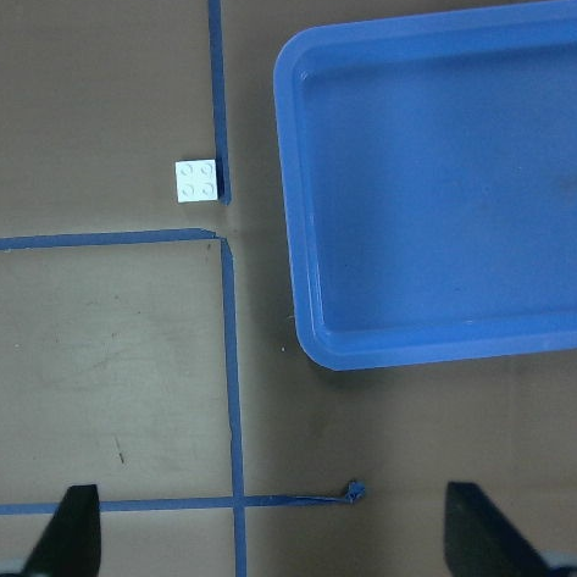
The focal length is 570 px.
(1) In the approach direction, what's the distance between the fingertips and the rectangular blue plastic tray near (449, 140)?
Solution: 31.8 cm
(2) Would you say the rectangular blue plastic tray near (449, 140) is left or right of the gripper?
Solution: Right
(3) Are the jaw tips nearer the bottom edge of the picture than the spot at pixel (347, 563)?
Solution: No
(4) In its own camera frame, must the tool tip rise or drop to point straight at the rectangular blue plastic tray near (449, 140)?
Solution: Up
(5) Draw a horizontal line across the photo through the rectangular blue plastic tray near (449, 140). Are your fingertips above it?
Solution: No
